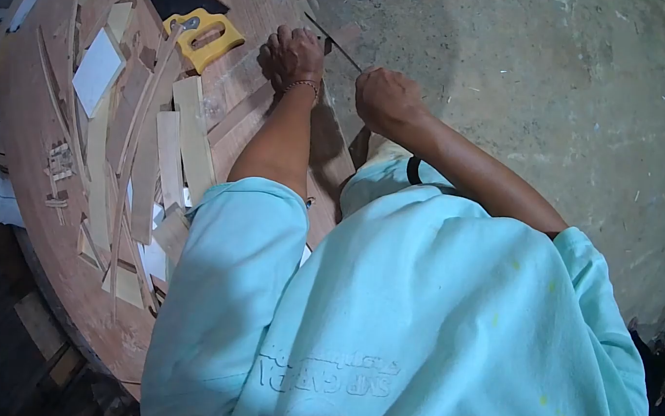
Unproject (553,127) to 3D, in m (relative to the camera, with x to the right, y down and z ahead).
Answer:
(0.992, -0.376, 1.054)

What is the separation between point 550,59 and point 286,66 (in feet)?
4.166

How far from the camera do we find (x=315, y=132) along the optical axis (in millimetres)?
464

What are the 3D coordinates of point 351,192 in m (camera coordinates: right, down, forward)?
(0.027, -0.023, 0.443)

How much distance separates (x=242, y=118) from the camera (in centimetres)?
47.1

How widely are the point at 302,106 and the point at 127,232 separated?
1.677 ft

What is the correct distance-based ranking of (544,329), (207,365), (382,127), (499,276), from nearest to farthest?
(207,365) → (544,329) → (499,276) → (382,127)

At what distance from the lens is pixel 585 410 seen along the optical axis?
0.102 meters

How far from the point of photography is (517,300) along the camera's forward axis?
0.169 meters

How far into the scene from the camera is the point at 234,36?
408mm

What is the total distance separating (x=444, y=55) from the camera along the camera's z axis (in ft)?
3.407

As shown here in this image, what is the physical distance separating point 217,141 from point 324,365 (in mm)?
447

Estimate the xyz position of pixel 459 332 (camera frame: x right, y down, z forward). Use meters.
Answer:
(0.075, 0.076, 0.158)

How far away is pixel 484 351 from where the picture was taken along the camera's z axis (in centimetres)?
15.3

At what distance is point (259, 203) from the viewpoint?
21.5 cm

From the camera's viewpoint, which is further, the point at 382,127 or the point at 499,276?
the point at 382,127

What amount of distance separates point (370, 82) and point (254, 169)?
6.13 inches

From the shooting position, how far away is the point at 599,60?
0.888 metres

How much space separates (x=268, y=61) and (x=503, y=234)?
1.336 ft

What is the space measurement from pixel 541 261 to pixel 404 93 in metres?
0.205

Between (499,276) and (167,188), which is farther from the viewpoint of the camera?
(167,188)

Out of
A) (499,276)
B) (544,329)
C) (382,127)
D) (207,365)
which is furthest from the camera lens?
(382,127)
